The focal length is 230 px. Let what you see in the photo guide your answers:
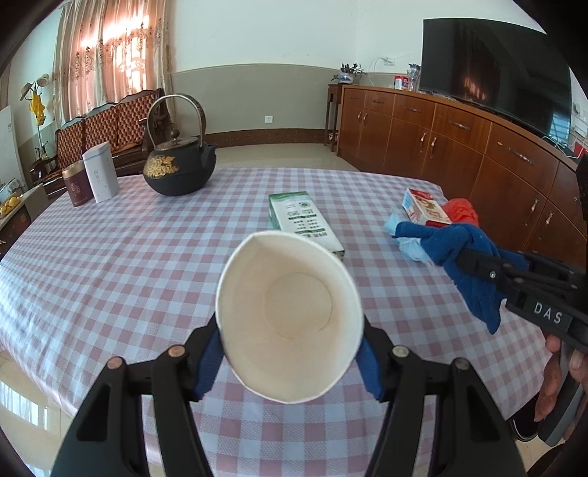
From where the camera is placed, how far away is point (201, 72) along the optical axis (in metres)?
1.671

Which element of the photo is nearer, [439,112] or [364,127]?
[439,112]

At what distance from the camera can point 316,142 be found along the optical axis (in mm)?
2502

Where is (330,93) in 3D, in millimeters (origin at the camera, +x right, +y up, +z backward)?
(478, 1733, -2006)

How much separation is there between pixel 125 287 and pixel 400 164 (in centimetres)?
155.4

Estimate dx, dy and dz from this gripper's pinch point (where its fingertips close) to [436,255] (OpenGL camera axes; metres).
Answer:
(0.120, 0.031, -0.023)

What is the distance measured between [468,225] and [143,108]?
261.9 cm

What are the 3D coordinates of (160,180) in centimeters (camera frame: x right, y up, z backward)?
(-22.0, 12.1, -33.1)

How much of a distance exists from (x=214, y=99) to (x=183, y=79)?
44.5 cm

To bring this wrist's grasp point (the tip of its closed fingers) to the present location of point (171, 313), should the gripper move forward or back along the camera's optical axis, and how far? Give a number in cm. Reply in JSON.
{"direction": "forward", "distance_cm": 6.0}

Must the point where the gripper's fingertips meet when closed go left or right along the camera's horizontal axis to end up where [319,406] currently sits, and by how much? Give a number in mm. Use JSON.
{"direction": "right", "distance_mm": 23}

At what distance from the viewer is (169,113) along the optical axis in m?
1.832

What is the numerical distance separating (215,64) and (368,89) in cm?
157.6

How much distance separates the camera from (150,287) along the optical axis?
21.3 cm

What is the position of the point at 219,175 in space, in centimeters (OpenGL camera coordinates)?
(-14.9, 16.4, -45.5)

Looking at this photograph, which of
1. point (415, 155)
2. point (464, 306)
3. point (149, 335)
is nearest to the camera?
point (149, 335)

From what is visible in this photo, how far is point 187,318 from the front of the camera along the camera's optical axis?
0.188 metres

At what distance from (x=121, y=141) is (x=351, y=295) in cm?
264.2

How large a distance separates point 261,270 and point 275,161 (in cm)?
195.9

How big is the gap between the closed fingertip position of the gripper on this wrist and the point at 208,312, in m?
0.100

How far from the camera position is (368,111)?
144.4 cm

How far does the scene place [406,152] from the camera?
3.925 ft

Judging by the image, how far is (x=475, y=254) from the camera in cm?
12.5

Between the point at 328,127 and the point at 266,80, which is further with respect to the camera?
the point at 328,127

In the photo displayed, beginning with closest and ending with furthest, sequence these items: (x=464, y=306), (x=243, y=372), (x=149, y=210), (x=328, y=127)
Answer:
(x=243, y=372)
(x=464, y=306)
(x=149, y=210)
(x=328, y=127)

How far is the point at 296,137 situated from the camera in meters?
2.411

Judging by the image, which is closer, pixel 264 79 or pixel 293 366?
pixel 293 366
